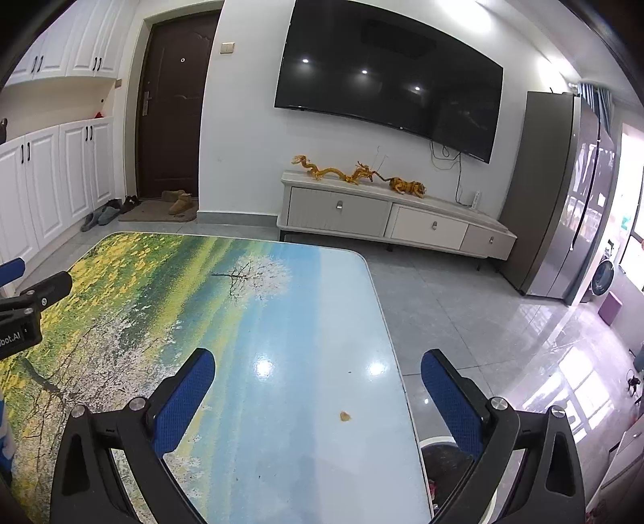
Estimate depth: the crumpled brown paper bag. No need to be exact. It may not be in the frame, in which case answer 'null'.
null
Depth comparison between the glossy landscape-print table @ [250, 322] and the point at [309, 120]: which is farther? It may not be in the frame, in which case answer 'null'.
the point at [309, 120]
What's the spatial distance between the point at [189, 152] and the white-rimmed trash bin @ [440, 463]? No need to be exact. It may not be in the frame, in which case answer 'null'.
253 cm
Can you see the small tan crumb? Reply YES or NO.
YES
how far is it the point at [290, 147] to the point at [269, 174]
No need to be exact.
22 cm
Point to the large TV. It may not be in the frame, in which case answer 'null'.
[386, 76]
